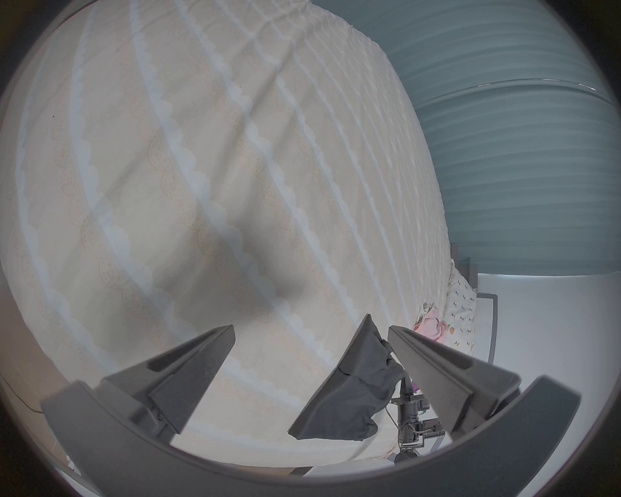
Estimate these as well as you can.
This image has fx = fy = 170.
[request] what is distance of point (237,147) to the camera
(in cm)
[reply] 13.5 cm
[request] what is distance of point (239,104) to the camera
(in cm)
[reply] 13.0 cm
[request] what is distance of point (304,319) to the camera
(in cm)
[reply] 18.8 cm
[request] what is distance of point (384,139) to the camera
(in cm)
[reply] 34.4 cm
[request] what is distance of point (293,266) to the camera
(in cm)
[reply] 17.9 cm
[request] what is distance of point (388,256) to the camera
(in cm)
[reply] 32.5 cm
[request] Depth of point (357,283) from the viewer (cm)?
[reply] 25.5 cm
